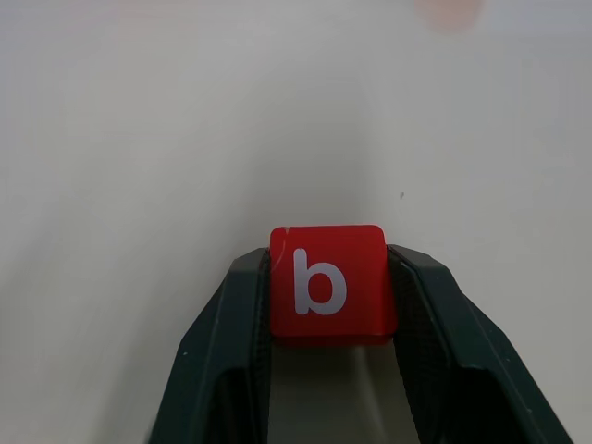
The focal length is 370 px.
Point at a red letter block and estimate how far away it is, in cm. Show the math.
Location: (331, 290)
Opposite edges: (332, 227), (333, 344)
Size in pixels = sqrt((333 - 332)**2 + (344 - 227)**2) = 117 px
True size ~ 2.9 cm
Distance from the camera = focal length * true size / size in pixels = 370 * 2.9 / 117 = 9.2 cm
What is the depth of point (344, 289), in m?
0.086
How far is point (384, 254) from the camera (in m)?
0.090
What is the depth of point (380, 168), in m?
0.129
